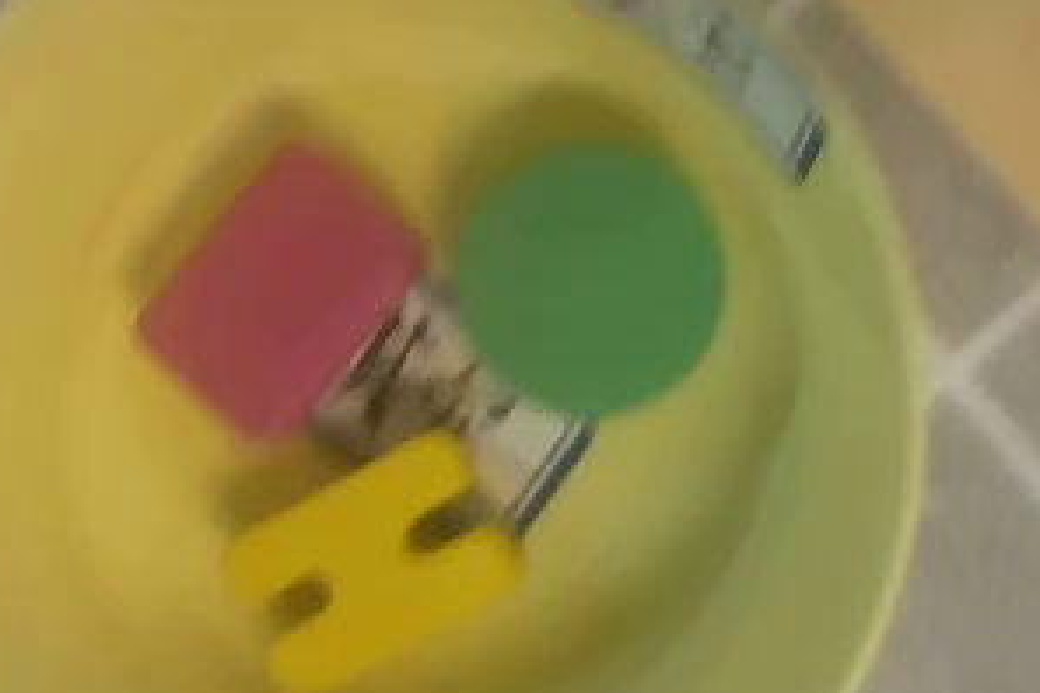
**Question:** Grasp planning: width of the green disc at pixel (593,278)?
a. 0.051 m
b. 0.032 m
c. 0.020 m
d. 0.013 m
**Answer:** b.

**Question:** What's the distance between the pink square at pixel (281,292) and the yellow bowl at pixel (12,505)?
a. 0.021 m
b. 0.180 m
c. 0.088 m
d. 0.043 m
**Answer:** d.

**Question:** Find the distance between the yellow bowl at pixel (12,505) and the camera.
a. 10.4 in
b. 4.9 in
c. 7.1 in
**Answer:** a.

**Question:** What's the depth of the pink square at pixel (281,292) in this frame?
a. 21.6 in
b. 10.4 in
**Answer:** b.

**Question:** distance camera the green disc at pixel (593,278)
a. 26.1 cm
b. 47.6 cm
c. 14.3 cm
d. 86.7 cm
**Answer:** a.

